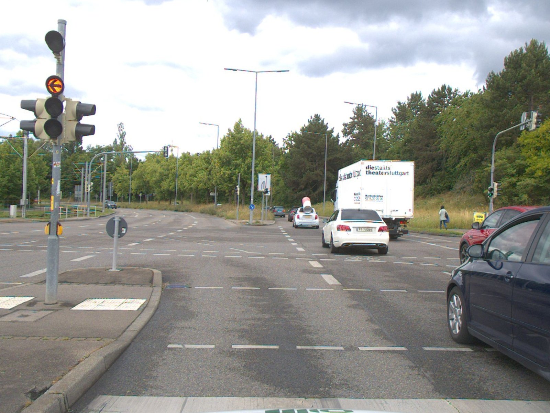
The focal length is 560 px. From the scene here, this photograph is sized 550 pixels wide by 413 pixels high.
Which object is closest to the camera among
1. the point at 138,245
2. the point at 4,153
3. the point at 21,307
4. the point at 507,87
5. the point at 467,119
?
the point at 21,307

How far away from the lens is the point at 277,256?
16483 mm

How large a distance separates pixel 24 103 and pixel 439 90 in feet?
223

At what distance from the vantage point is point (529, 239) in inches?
205

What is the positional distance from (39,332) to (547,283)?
17.3 ft

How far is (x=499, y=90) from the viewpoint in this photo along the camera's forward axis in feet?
179

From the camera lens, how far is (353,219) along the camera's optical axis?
17.1 m

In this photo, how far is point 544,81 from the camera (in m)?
54.0

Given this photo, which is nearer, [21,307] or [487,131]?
[21,307]

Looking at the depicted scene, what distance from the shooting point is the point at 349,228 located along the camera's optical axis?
56.0 ft

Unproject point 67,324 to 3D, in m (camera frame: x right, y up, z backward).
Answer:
(-2.52, -1.36, -6.77)

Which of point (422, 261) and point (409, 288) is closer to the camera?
point (409, 288)

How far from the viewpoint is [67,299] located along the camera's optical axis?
841cm

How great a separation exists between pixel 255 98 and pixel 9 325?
37.2 m

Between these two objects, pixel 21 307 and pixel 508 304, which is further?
pixel 21 307

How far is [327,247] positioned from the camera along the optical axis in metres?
20.8

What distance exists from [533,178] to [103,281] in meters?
45.2

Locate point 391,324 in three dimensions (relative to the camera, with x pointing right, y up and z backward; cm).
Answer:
(152, -147, -723)

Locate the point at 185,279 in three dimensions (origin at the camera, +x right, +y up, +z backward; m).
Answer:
(-1.78, -1.38, -11.04)

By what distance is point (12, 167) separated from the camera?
248 feet

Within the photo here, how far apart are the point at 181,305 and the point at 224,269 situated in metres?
4.32

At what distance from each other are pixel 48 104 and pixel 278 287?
16.4ft

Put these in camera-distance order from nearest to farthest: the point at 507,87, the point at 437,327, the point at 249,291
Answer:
the point at 437,327 → the point at 249,291 → the point at 507,87
